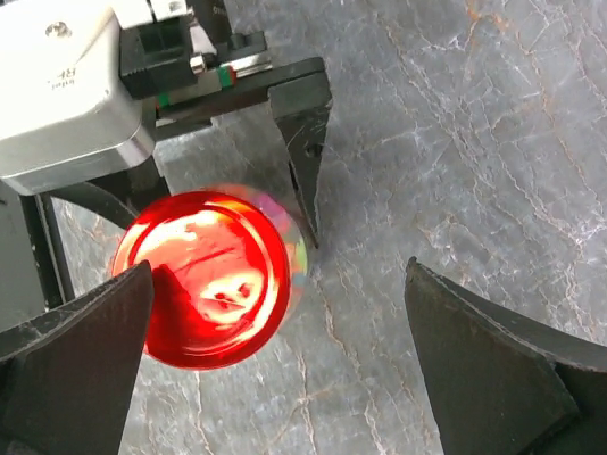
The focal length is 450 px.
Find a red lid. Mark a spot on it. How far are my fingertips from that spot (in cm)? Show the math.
Where the fingertips would meet: pixel (278, 277), depth ~ 14.9 cm
Red lid: pixel (216, 256), depth ~ 15.6 cm
Ahead = object depth - fingertip depth = 15.6 - 14.9 = 0.7 cm
Right of the fingertips ~ -2.2 cm
Down from the fingertips ~ -0.6 cm
Straight-line distance = sqrt(ahead**2 + right**2 + down**2) = sqrt(0.7**2 + (-2.2)**2 + (-0.6)**2) = 2.4 cm
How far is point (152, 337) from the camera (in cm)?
15.8
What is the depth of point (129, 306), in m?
0.127
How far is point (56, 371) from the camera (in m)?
0.086
